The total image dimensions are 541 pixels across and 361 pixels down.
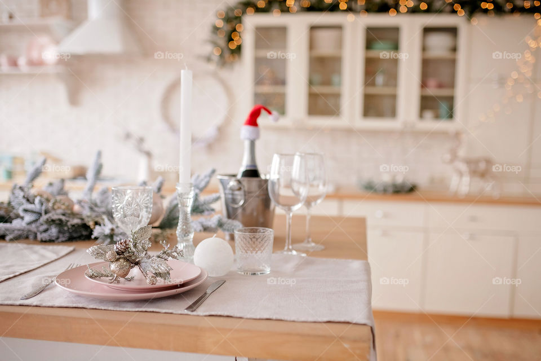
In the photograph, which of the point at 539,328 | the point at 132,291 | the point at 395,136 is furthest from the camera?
the point at 395,136

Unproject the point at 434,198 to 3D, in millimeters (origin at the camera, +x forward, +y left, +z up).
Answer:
(2666, -969, -105)

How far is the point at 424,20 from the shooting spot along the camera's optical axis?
282 centimetres

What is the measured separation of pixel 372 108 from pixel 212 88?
1.17 meters

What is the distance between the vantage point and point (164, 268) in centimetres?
72

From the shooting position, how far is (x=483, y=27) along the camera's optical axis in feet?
9.19

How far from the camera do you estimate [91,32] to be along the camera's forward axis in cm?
305

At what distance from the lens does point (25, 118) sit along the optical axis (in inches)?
139

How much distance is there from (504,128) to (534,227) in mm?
680

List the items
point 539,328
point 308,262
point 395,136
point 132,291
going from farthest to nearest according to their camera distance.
point 395,136 → point 539,328 → point 308,262 → point 132,291

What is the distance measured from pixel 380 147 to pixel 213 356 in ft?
8.74

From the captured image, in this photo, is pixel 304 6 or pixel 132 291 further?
pixel 304 6

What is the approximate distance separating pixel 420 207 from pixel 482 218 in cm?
35

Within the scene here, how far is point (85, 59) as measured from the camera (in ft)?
11.2

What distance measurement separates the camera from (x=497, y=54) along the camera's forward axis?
2826mm

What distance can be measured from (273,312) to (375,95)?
247 centimetres

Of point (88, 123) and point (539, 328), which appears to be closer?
point (539, 328)

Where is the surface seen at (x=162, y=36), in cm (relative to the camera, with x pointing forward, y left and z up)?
(333, 80, 106)

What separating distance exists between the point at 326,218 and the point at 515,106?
6.64ft

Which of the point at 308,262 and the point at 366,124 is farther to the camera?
the point at 366,124

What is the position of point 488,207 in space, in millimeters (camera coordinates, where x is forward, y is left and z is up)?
(2631, -1273, -156)

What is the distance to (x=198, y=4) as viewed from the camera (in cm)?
327

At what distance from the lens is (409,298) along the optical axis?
8.91 feet
